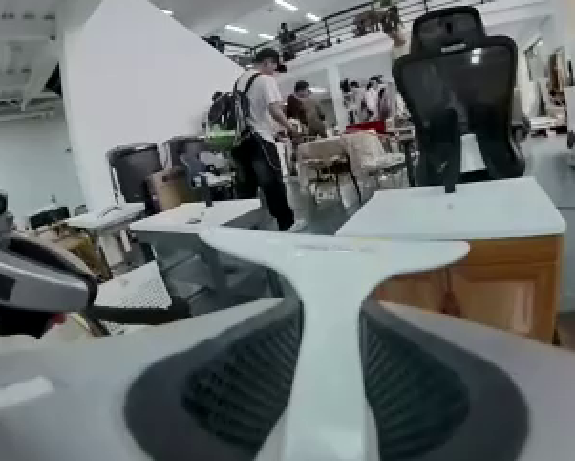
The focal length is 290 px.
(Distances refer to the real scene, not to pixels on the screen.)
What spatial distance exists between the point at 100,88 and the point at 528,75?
7083mm

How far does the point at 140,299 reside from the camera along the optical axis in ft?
4.076

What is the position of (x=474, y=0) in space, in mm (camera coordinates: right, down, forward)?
(3605, -4342, 3679)

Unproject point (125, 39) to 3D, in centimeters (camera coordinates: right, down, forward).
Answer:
(-220.1, -229.7, 299.5)

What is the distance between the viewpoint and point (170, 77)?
3.721m

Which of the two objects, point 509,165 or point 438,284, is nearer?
point 438,284

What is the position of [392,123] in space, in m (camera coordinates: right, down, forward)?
(0.823, -0.825, 2.045)

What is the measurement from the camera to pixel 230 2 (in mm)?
5511

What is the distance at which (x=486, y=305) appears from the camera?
0.669m

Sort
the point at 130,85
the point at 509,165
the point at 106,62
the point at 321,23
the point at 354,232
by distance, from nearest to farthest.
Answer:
1. the point at 354,232
2. the point at 509,165
3. the point at 106,62
4. the point at 130,85
5. the point at 321,23

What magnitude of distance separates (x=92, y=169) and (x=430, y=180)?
311.1 cm

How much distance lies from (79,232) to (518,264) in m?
2.800

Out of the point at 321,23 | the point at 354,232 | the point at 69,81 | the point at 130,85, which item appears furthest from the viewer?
the point at 321,23

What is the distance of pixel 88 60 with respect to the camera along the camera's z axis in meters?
2.534

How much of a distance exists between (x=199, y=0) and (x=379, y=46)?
14.882 feet

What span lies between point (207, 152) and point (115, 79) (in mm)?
1487

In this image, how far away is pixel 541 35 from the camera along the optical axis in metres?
3.365

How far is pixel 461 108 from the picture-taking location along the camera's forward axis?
3.180ft

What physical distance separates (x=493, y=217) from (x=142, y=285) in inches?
53.55

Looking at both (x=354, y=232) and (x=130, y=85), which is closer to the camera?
(x=354, y=232)

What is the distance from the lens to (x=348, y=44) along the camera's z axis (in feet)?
17.941

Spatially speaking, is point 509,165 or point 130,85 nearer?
point 509,165

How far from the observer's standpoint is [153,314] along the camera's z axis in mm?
1158
